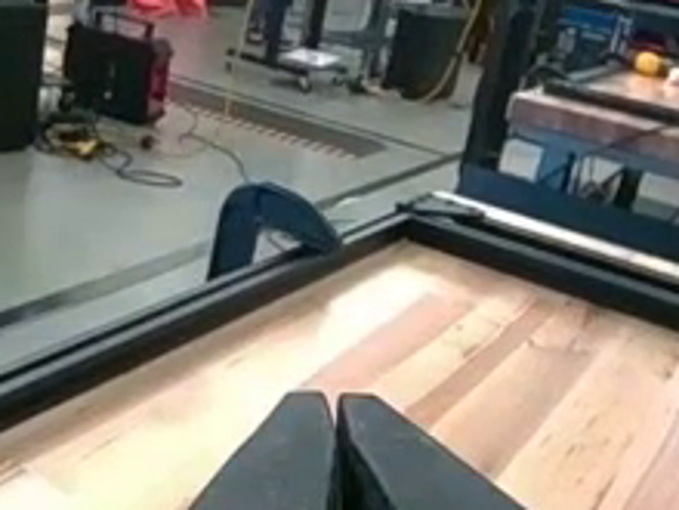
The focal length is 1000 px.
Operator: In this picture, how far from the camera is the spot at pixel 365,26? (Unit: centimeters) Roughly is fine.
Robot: Roughly 575 cm
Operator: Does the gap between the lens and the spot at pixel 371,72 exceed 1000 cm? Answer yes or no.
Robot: No
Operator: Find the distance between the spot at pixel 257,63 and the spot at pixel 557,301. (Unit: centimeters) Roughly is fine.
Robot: Roughly 524 cm
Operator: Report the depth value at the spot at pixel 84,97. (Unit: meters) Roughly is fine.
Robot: Roughly 4.46 m
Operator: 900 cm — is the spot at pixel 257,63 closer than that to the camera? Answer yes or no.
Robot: Yes
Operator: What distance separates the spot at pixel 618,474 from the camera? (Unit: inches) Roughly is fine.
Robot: Roughly 20 in
